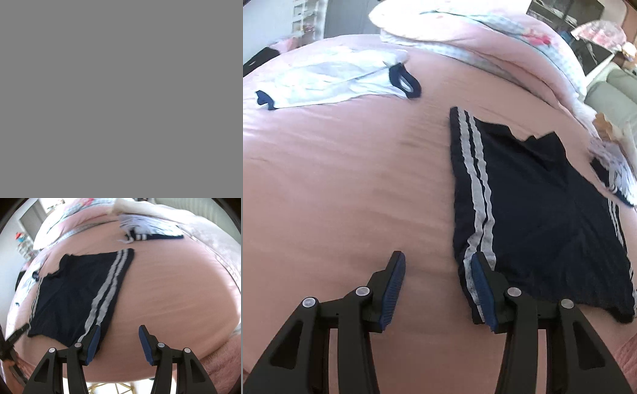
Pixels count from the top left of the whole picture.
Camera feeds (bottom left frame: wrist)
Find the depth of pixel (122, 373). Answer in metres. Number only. 0.113
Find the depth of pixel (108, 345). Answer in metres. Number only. 0.141
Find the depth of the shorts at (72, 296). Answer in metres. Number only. 0.200
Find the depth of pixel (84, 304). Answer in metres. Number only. 0.181
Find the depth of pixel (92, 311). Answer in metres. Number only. 0.170
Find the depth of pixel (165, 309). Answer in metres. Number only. 0.144
